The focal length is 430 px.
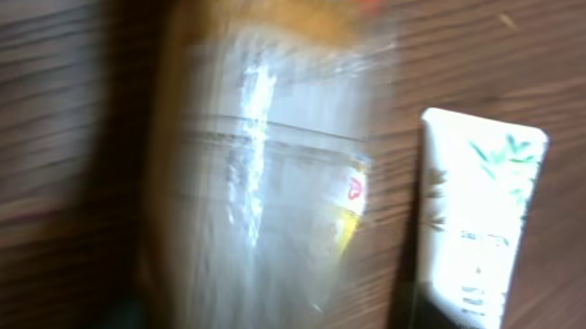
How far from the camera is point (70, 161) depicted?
153 millimetres

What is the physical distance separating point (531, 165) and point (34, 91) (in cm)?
25.0

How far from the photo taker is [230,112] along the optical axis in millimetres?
95

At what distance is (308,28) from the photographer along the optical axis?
0.100m

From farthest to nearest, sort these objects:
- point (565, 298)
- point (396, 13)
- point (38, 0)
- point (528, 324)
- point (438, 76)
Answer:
1. point (565, 298)
2. point (528, 324)
3. point (438, 76)
4. point (396, 13)
5. point (38, 0)

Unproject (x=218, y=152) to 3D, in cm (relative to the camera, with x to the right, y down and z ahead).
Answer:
(-1.7, -0.3, 9.4)

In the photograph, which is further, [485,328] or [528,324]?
[528,324]

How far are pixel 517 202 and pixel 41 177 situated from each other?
233 millimetres

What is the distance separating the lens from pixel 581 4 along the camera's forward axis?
31.3 centimetres

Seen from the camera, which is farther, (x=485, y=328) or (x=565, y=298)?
(x=565, y=298)

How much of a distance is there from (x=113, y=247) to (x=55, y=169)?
38 mm

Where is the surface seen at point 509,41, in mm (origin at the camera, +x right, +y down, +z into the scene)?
(137, -78, 276)

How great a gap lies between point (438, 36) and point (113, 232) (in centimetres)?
19.8

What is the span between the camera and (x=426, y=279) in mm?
236

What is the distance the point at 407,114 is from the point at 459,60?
0.167ft

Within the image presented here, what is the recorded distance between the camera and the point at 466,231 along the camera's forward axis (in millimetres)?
233

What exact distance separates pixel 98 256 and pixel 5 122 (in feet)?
0.197

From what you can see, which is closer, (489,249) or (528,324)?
(489,249)

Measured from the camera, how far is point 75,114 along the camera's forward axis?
15.1cm

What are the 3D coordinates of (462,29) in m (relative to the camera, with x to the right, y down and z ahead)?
(0.098, -0.079, 0.252)

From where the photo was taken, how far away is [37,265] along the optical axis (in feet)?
0.498

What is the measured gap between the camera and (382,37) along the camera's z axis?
221 millimetres

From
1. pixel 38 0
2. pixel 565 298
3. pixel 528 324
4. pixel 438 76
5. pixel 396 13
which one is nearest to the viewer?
pixel 38 0
